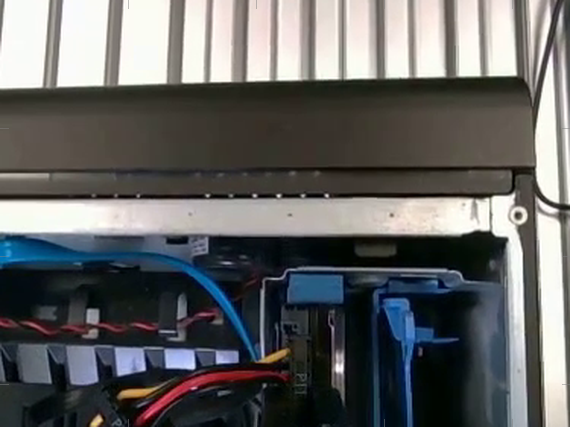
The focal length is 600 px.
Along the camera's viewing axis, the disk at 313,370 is 17.9 cm out.
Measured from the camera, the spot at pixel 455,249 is 17.7 cm away.
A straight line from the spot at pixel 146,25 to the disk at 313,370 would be 28.1 cm long.
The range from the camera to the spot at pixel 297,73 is 37.1 cm.
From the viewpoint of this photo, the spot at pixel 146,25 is 38.3 cm away.
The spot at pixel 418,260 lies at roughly 17.9 cm from the camera.
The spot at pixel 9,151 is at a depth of 17.6 cm.
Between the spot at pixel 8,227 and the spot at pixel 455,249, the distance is 13.2 cm.
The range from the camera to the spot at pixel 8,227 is 17.3 cm.
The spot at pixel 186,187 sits 17.2 cm from the camera.
